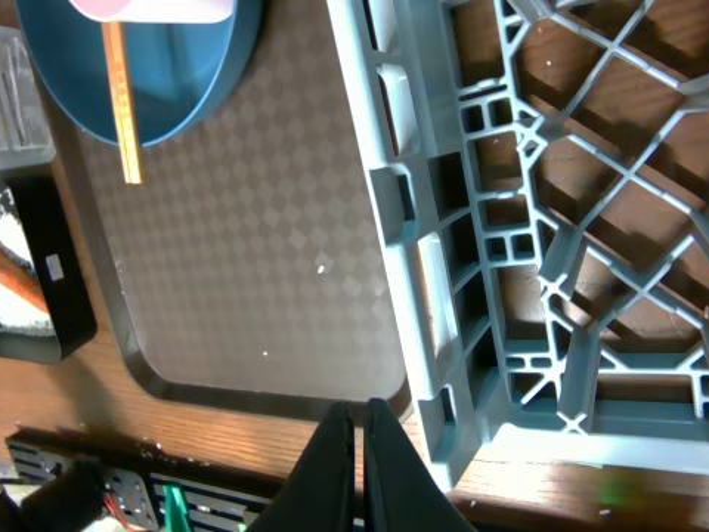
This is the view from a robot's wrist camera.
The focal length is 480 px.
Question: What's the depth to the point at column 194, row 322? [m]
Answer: Estimated at 0.397 metres.

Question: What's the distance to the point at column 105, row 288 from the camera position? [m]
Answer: Roughly 0.425 metres from the viewpoint.

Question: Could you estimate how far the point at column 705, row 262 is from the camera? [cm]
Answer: Maybe 22.0 centimetres.

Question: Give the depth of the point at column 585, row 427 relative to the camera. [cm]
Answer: Approximately 17.6 centimetres.

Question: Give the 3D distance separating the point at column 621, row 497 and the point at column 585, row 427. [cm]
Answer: Just about 13.6 centimetres.

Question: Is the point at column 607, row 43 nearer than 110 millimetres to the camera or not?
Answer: no

